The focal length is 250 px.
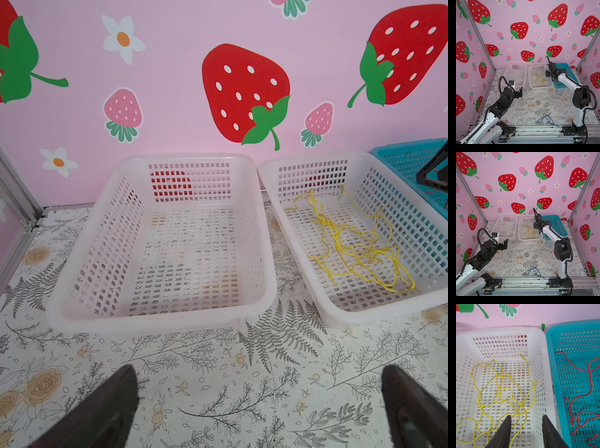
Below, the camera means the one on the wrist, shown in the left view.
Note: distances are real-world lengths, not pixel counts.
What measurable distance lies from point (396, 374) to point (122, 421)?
0.092 meters

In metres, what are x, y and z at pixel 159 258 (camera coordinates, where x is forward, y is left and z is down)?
(0.481, 0.113, 0.060)

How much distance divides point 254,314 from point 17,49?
531 mm

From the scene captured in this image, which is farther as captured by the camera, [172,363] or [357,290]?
[357,290]

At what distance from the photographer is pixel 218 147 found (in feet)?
1.906

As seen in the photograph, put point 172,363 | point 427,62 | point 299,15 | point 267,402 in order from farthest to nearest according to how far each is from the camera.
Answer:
point 427,62 > point 299,15 > point 172,363 > point 267,402

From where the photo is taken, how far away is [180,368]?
34.8 cm

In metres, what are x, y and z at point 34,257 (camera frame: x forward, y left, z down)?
(0.512, 0.337, 0.058)

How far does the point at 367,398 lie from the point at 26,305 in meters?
0.521

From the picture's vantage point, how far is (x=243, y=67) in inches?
19.19

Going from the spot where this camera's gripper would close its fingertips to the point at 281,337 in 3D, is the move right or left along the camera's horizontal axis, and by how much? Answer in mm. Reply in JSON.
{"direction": "right", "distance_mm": 74}

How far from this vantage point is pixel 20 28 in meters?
0.445

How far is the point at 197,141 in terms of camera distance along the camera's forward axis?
0.571 meters

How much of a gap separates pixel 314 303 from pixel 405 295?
16.1 cm

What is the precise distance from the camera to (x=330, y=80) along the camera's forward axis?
504 mm

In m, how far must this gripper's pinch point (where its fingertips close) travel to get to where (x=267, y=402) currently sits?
0.271

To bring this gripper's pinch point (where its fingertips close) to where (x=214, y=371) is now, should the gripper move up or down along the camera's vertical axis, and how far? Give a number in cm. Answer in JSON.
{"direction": "down", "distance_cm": 13.3}

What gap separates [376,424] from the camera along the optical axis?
10.79 inches

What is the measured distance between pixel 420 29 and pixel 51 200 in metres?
0.838

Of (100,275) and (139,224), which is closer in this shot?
(100,275)

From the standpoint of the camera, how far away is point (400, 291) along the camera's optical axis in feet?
1.265

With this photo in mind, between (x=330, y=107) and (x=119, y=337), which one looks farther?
(x=330, y=107)

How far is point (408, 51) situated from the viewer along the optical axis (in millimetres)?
474

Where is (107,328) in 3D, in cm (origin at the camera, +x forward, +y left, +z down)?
(28.7, 12.2, 10.5)

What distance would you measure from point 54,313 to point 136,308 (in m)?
0.124

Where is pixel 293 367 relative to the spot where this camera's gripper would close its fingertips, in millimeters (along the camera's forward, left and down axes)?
(240, -84, 132)

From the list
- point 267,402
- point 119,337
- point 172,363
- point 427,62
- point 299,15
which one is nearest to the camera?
point 267,402
